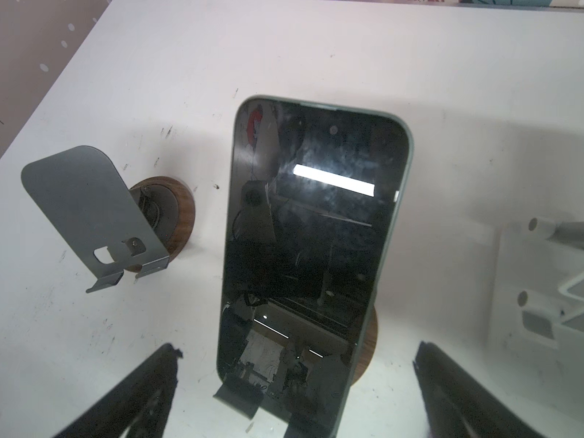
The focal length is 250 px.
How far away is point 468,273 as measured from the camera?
0.18 meters

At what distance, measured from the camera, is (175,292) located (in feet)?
0.75

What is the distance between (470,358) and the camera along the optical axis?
167mm

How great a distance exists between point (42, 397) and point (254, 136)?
0.30m

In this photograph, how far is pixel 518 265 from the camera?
177 mm

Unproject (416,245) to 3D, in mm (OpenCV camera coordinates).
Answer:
(101, 20, 196)

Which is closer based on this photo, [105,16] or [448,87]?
[448,87]

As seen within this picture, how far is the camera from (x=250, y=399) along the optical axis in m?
0.14

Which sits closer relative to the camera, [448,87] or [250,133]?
[250,133]

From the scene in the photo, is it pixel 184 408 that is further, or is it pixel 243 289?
pixel 184 408

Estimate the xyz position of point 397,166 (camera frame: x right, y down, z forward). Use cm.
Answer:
(3.6, -1.7, 8.3)

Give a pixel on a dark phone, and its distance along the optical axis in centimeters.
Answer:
[314, 246], 10.2 centimeters

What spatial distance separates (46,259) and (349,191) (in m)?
0.34

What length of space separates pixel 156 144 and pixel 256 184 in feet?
0.79

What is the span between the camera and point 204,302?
221mm

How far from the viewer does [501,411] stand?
0.198ft

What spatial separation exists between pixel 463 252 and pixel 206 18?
409mm

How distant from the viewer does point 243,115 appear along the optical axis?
0.10 m
